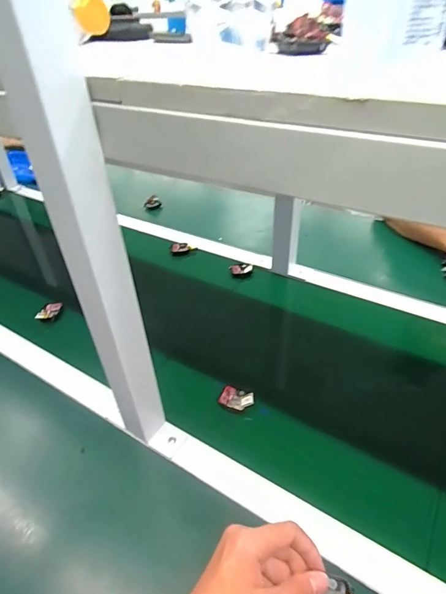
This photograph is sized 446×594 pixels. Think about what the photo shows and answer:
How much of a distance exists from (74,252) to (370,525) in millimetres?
433

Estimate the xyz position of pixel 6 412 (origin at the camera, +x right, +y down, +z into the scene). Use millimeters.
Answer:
(-485, 259, 839)

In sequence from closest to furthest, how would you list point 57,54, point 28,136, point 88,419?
point 57,54
point 28,136
point 88,419

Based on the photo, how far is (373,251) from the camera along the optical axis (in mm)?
853

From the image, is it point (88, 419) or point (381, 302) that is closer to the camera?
point (381, 302)

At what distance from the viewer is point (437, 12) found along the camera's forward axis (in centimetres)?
21.9

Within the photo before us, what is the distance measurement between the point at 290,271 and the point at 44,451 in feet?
2.353

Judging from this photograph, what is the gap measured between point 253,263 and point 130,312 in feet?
1.516

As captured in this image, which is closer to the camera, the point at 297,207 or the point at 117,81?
the point at 117,81

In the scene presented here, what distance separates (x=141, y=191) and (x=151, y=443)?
73.6cm

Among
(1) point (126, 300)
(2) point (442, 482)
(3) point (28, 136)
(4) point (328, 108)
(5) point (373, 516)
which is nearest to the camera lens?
(4) point (328, 108)

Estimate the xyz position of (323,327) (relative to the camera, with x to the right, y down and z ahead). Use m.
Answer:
(0.236, 0.072, 0.876)

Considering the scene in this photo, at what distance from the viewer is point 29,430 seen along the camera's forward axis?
87.8cm

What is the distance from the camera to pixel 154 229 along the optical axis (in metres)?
0.825

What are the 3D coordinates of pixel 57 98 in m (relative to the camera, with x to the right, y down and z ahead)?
(-0.109, -0.132, 0.248)

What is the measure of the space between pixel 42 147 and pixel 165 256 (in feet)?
1.998

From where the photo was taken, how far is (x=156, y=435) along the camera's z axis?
0.499 metres

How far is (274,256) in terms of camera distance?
76.8 cm

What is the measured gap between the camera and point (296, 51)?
30.5 cm

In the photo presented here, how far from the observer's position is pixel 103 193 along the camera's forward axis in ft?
0.991

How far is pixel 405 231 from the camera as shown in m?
0.848

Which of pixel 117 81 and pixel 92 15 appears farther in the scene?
pixel 92 15

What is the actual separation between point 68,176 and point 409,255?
0.760 m
